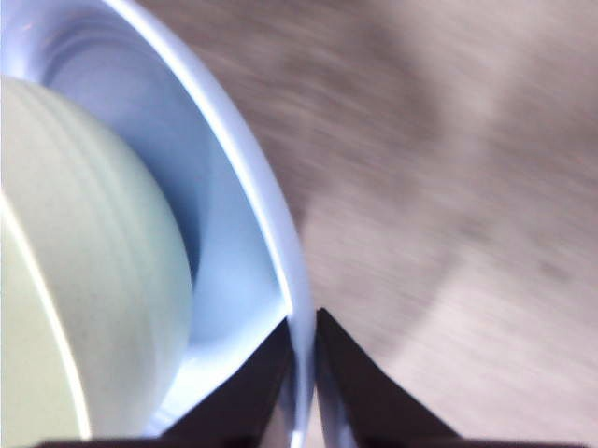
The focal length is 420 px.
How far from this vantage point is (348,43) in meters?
0.132

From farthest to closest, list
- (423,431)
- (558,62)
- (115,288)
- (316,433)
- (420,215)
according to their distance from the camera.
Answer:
(316,433) > (420,215) > (558,62) > (115,288) > (423,431)

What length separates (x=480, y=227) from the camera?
5.12 inches

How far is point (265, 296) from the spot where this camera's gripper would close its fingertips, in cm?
1.5

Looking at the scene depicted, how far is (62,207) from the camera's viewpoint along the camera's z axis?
0.275ft

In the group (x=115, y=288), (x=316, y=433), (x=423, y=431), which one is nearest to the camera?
(x=423, y=431)

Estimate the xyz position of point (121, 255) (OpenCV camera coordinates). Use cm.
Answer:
(-4.0, 0.7, 9.2)

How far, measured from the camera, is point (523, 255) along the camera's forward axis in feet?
0.416

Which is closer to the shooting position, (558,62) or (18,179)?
(18,179)

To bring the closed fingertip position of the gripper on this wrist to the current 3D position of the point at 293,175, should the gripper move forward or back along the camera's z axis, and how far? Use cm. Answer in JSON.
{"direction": "forward", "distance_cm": 3.0}

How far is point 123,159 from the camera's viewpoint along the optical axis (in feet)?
0.358

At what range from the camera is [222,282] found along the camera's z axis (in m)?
0.133

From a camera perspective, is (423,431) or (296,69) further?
(296,69)

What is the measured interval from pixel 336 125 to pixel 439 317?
74 millimetres

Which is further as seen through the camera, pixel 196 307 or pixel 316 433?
pixel 316 433

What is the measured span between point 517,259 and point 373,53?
7.7 centimetres

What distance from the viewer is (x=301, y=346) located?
0.317 ft

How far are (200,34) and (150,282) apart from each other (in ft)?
0.327

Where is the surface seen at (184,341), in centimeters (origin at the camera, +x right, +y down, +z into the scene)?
(-3.5, 3.4, 12.1)

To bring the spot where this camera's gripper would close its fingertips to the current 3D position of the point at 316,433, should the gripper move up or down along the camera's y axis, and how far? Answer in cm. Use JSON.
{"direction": "down", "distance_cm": 6.0}

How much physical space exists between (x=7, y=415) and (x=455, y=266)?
16.2cm

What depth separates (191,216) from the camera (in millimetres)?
134

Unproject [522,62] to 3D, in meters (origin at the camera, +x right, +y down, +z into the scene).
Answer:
(0.058, -0.043, 0.114)

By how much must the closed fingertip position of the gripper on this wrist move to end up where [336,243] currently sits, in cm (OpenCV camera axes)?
(1.0, -2.2, 3.0)

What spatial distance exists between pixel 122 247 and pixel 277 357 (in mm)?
42

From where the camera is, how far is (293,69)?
0.142 meters
